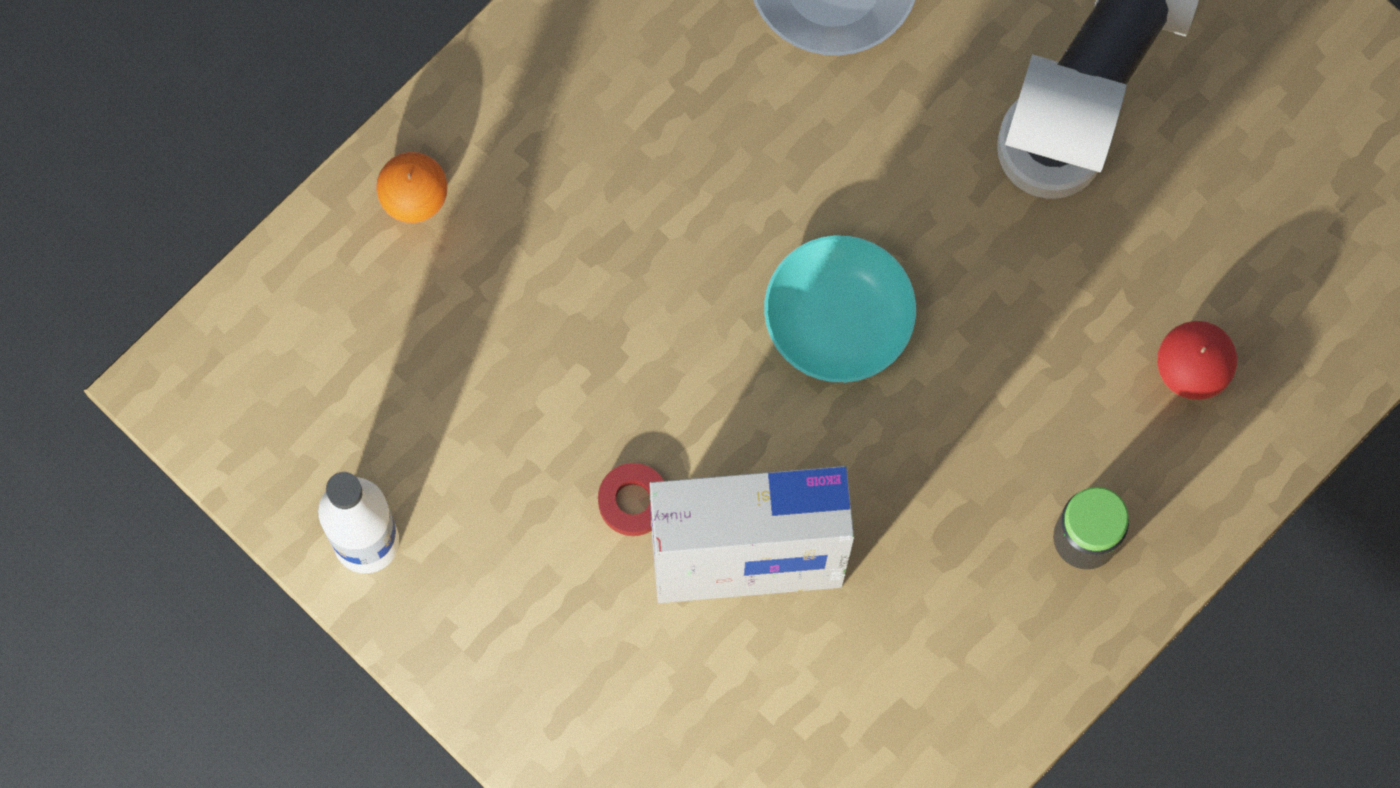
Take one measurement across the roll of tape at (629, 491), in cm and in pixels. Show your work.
True size ~ 6.6 cm
Endpoints: (619, 533), (636, 463)
Size in the image = sqrt((636 - 619)**2 + (533 - 463)**2) = 72 px
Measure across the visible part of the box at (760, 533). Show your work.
True size ~ 16.9 cm
Endpoints: (653, 542), (852, 526)
Size in the image = sqrt((852 - 653)**2 + (542 - 526)**2) = 200 px
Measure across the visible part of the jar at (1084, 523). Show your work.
True size ~ 5.8 cm
Endpoints: (1063, 510), (1119, 545)
Size in the image = sqrt((1119 - 1063)**2 + (545 - 510)**2) = 66 px
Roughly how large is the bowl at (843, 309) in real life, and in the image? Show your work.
True size ~ 13.8 cm
Endpoints: (765, 309), (915, 309)
Size in the image = 915 - 765 = 150 px
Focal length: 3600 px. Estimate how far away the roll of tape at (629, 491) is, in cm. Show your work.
Distance = focal length * true size / size in the image = 3600 * 6.6 / 72 = 330.0 cm
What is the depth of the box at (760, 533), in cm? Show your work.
Distance = focal length * true size / size in the image = 3600 * 16.9 / 200 = 304.2 cm
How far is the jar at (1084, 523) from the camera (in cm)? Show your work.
Distance = focal length * true size / size in the image = 3600 * 5.8 / 66 = 316.4 cm
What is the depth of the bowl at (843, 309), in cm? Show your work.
Distance = focal length * true size / size in the image = 3600 * 13.8 / 150 = 331.2 cm
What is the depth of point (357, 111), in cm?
408.3
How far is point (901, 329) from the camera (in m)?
3.316
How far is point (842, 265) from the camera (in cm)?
334.0
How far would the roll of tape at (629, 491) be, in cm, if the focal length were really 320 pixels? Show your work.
Distance = focal length * true size / size in the image = 320 * 6.6 / 72 = 29.3 cm
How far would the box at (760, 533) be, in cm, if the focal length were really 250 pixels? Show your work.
Distance = focal length * true size / size in the image = 250 * 16.9 / 200 = 21.1 cm
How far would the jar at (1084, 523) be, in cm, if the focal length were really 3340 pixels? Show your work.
Distance = focal length * true size / size in the image = 3340 * 5.8 / 66 = 293.5 cm
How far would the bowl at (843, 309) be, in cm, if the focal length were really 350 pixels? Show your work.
Distance = focal length * true size / size in the image = 350 * 13.8 / 150 = 32.2 cm
